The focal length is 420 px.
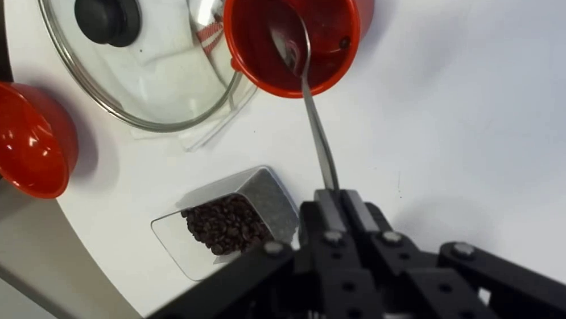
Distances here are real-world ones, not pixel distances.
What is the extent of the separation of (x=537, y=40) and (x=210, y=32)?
0.246 m

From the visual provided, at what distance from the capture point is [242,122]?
418 mm

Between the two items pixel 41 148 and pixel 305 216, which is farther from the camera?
pixel 41 148

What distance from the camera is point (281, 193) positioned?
0.431 meters

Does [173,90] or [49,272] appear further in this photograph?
[49,272]

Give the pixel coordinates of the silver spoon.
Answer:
(318, 131)

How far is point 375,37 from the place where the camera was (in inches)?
12.97

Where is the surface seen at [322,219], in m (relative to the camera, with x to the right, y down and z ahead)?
(0.014, 0.021, 0.148)

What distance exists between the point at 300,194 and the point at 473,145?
17.0 centimetres

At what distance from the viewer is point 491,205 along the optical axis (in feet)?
1.187

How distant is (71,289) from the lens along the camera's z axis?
1432mm

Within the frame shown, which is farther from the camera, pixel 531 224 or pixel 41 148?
pixel 41 148

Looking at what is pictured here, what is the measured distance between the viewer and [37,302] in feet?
4.474

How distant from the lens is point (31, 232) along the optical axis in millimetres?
1544

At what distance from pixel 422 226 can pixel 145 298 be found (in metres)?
0.481

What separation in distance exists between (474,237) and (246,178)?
217 mm

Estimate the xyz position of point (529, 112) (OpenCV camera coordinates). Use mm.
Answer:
(178, -34, 315)

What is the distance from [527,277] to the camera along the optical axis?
0.112 m
